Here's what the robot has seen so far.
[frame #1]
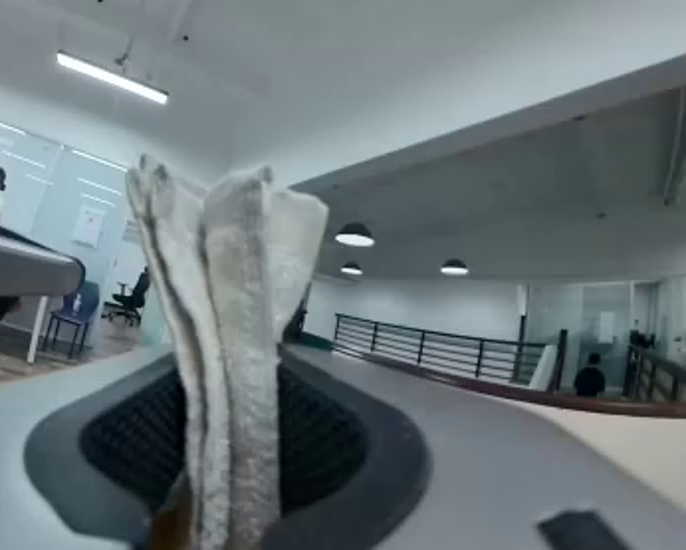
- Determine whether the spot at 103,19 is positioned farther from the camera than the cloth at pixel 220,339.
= Yes.
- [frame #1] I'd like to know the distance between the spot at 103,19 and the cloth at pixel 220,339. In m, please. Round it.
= 3.8
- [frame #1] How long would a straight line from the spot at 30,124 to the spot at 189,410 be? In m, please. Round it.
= 4.1
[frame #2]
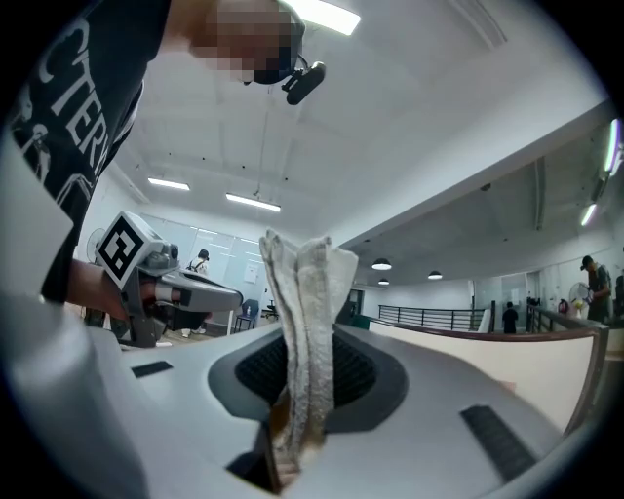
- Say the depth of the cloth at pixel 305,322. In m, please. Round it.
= 0.1
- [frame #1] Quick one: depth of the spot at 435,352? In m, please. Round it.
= 6.7
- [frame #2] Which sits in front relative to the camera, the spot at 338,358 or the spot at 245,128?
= spot at 338,358
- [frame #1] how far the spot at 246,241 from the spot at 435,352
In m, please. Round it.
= 7.1
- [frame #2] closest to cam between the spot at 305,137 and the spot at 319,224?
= spot at 305,137
